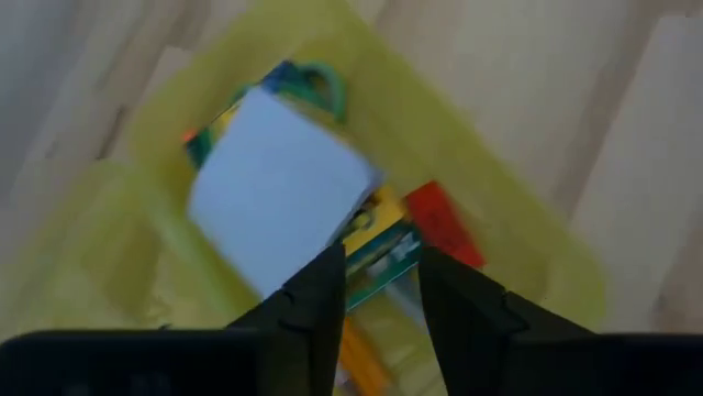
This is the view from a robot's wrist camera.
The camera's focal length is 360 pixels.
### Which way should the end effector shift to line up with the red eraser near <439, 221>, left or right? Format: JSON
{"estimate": "right"}

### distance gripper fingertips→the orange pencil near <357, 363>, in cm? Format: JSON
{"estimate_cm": 10.1}

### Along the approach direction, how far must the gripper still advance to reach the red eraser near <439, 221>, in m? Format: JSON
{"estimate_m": 0.070}

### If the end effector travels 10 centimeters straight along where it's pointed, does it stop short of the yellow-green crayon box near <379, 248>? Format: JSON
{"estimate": false}

